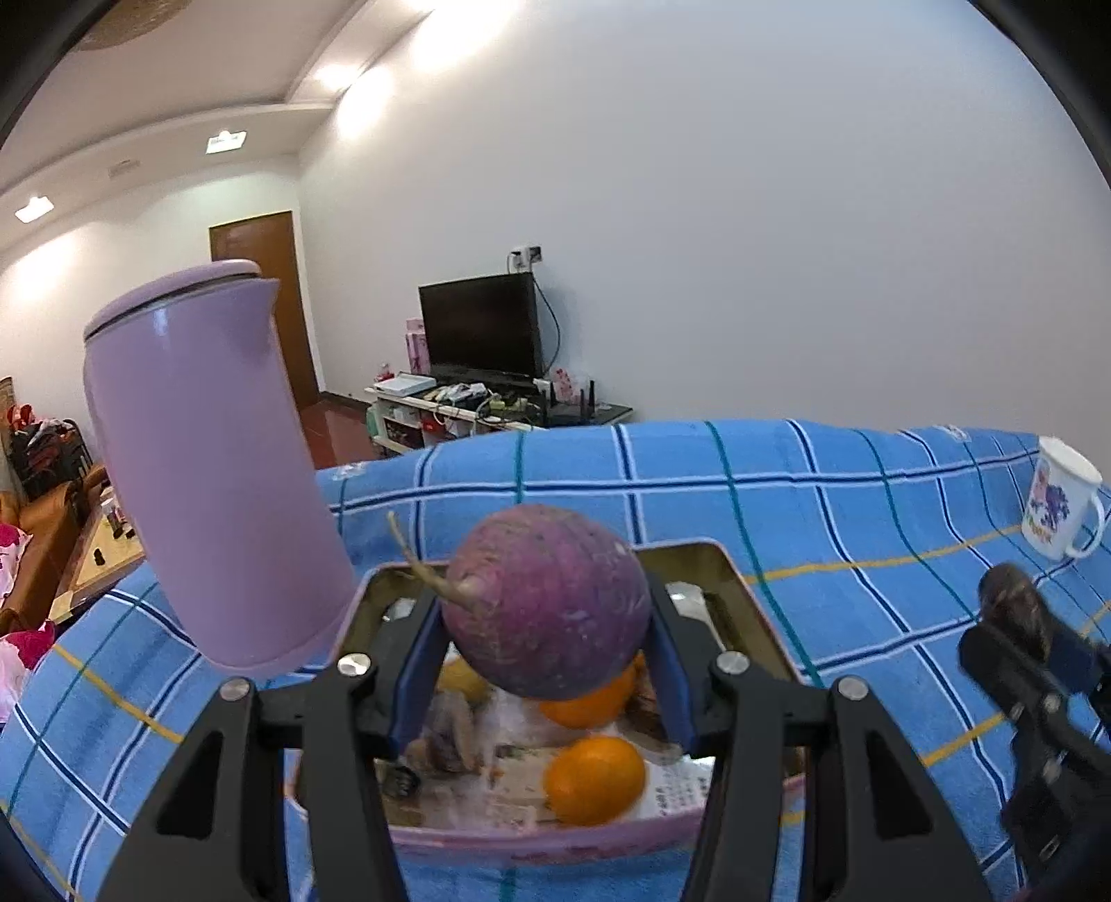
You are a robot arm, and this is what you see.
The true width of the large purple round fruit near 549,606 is 0.045 m.
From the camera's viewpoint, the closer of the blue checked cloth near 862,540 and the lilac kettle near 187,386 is the lilac kettle.
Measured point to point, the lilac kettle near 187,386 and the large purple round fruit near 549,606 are 0.188 m apart.
